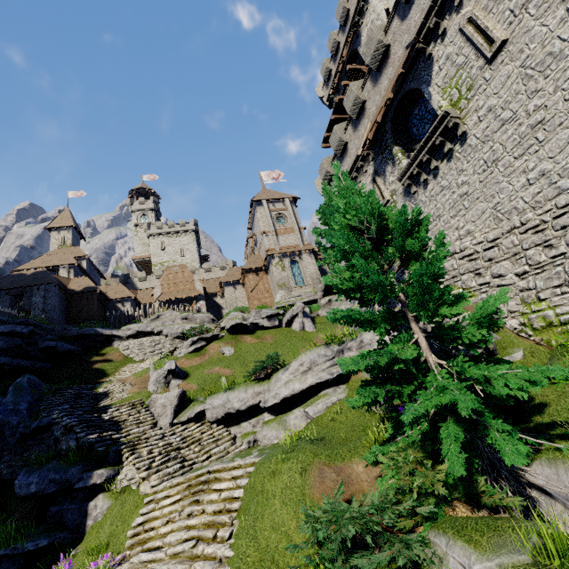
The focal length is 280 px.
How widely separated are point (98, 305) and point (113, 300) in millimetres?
2808

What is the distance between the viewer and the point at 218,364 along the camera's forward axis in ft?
64.1

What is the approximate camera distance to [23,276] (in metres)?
30.9

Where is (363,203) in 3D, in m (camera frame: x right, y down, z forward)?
(1.88, -1.95, 6.81)

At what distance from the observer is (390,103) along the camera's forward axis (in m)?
16.3

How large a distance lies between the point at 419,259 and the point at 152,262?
2496 inches

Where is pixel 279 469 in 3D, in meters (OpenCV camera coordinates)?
(-0.12, 4.57, 7.01)

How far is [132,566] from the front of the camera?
22.9 feet

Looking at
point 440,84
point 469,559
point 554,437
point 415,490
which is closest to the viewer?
point 469,559

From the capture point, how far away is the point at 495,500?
4.31m

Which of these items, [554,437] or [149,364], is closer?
[554,437]

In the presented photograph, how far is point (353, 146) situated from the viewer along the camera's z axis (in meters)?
20.2

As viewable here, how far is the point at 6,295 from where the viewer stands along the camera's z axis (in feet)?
95.3

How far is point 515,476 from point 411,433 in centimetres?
208

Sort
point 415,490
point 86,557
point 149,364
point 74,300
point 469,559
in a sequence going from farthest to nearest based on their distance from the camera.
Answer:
point 74,300 → point 149,364 → point 86,557 → point 415,490 → point 469,559

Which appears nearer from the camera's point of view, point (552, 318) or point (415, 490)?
point (415, 490)

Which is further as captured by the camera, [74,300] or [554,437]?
[74,300]

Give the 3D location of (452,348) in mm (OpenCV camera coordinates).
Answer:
(3761, 1439, 6352)

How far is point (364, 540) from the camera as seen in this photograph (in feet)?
16.4

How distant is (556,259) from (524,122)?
16.8 ft

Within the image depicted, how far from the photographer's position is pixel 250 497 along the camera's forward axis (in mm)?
6949

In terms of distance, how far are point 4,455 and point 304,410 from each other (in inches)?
596

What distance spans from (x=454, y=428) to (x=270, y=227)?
3540cm
